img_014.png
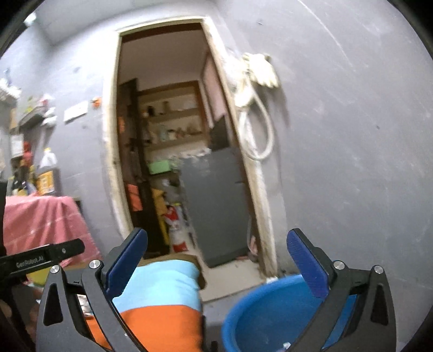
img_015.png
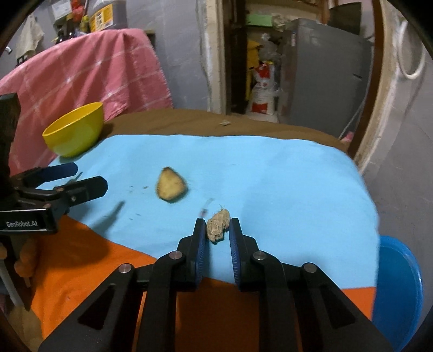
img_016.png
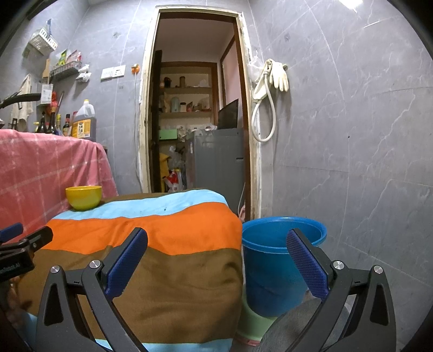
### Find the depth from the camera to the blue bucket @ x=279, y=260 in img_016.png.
Around 32.7 cm.

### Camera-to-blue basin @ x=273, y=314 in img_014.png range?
29.0 cm, roughly.

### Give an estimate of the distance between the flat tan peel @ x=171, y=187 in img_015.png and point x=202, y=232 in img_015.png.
roughly 6.4 cm

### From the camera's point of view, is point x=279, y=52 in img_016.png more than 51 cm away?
yep

